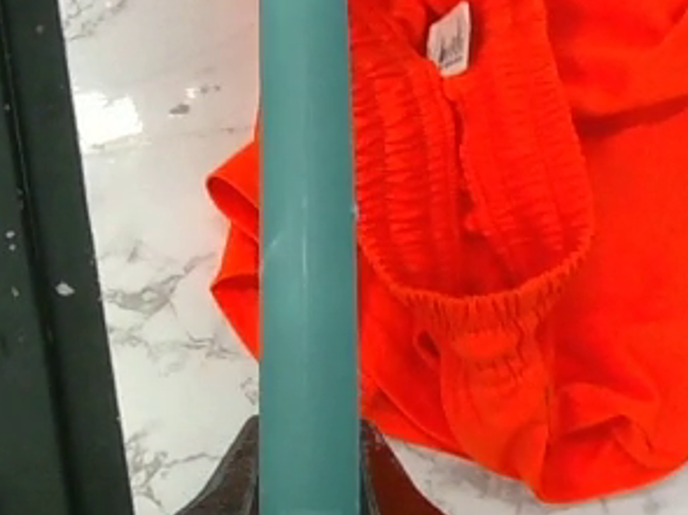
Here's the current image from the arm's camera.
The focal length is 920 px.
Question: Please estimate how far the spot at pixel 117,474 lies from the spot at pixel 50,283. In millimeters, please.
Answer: 91 mm

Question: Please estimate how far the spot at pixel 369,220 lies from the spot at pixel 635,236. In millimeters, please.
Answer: 124 mm

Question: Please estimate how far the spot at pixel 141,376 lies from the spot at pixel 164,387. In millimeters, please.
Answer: 12 mm

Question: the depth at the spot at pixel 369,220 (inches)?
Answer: 14.7 in

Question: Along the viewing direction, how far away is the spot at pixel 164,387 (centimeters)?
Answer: 40.4 cm

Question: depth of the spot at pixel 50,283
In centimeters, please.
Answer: 40.7 cm

